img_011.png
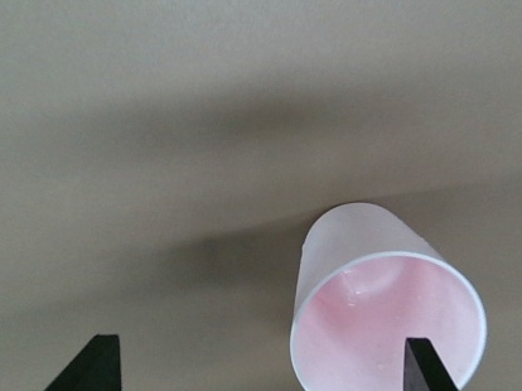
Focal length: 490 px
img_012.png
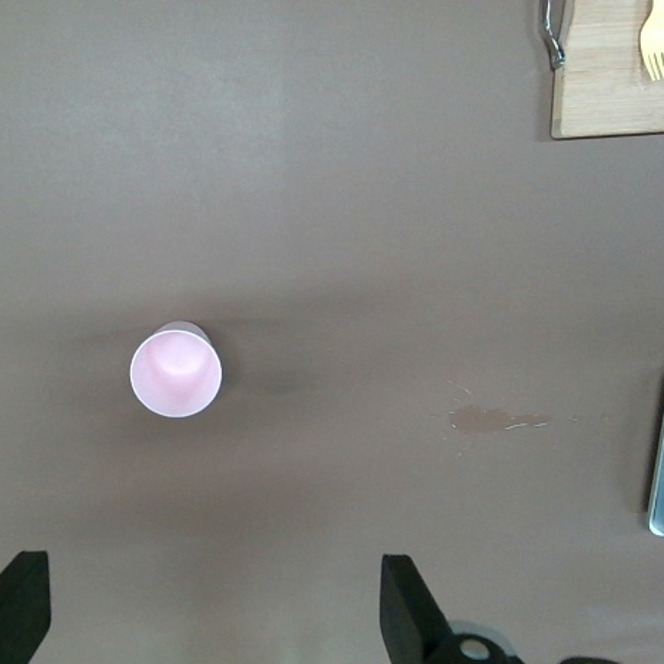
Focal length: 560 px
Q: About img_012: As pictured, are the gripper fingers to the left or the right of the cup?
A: right
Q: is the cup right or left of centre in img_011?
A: right
